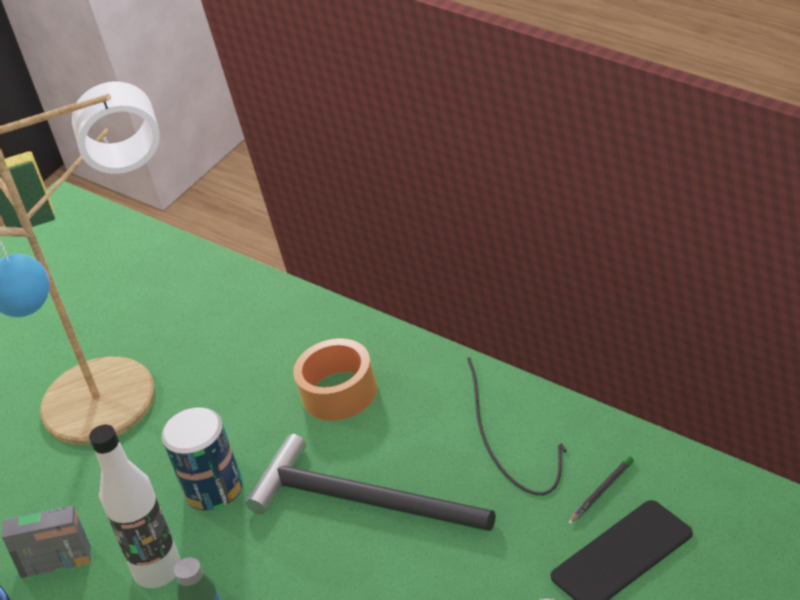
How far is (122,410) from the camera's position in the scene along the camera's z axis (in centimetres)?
298.2

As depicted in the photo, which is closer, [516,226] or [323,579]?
[323,579]

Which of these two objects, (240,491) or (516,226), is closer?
(240,491)

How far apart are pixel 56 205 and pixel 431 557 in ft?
3.070

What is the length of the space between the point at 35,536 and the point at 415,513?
1.476 ft

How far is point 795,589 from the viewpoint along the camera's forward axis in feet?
8.420

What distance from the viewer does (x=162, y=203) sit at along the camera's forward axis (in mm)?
4499

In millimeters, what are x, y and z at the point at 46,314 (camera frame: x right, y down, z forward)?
(-478, 20, 3176)

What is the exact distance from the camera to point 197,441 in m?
2.770

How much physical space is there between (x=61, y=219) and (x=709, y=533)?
1.132m

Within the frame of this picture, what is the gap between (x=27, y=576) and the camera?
110.92 inches

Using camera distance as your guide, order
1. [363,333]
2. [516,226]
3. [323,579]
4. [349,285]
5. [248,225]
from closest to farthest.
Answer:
[323,579] < [363,333] < [516,226] < [349,285] < [248,225]

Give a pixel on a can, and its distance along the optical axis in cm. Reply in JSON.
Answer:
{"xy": [202, 459], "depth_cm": 277.5}

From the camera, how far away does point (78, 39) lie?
4296 millimetres

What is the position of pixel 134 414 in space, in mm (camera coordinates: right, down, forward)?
(-336, 145, 2971)

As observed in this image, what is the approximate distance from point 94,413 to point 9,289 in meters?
0.305

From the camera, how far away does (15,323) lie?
3.175 m

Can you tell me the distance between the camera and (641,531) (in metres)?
2.662
